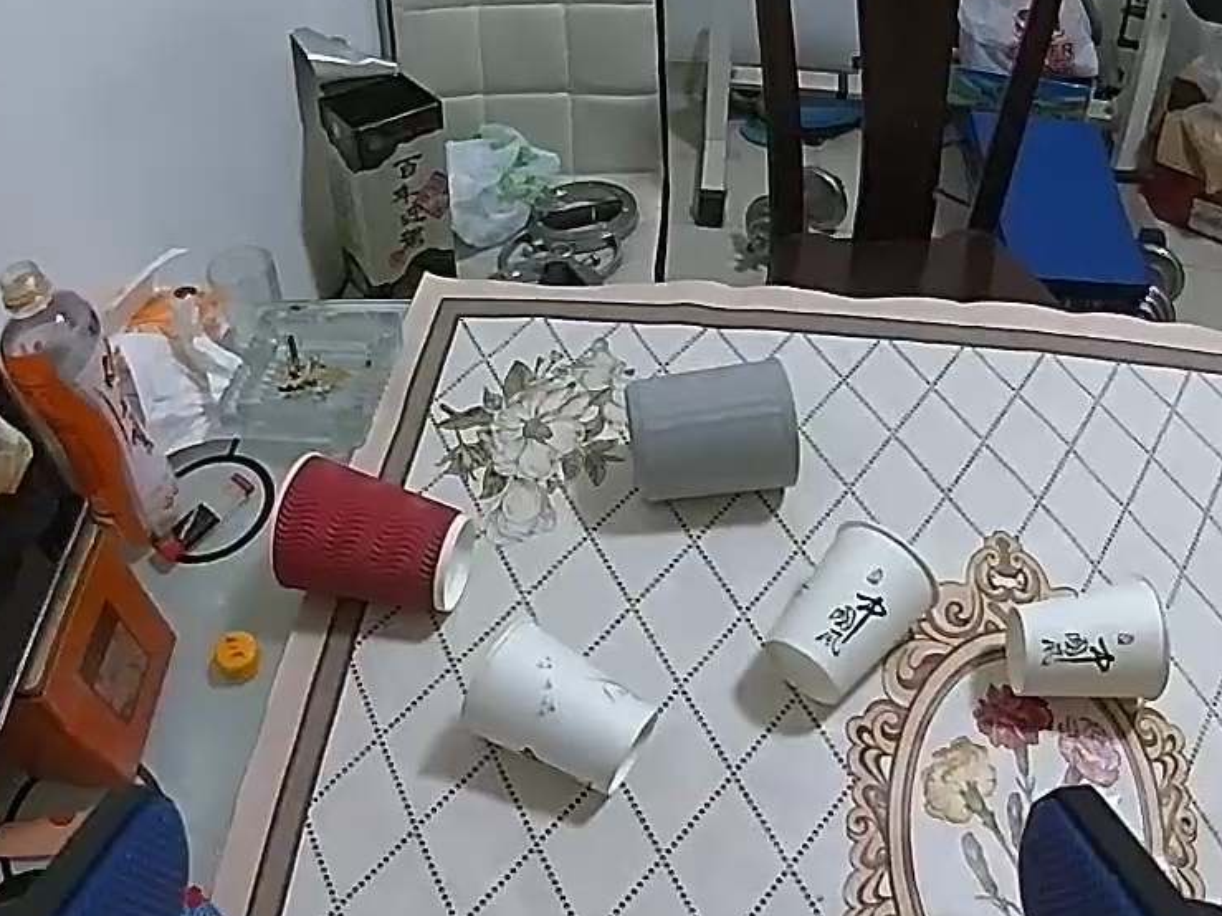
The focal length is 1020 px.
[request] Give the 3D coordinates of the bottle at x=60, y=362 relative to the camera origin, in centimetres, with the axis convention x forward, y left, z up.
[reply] (55.3, 32.5, 8.1)
